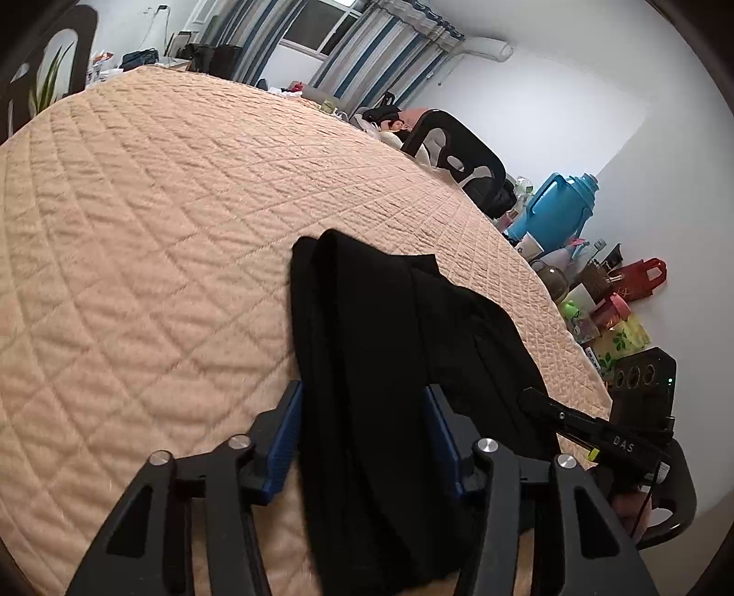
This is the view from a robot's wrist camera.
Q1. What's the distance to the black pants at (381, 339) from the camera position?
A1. 138 millimeters

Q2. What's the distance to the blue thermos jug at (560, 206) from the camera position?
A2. 630 millimeters

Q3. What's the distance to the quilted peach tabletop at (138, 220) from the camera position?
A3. 121 millimeters

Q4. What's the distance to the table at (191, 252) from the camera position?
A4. 134 millimeters

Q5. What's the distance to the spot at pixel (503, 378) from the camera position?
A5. 193 millimeters

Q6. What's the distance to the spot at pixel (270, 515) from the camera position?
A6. 84 millimeters

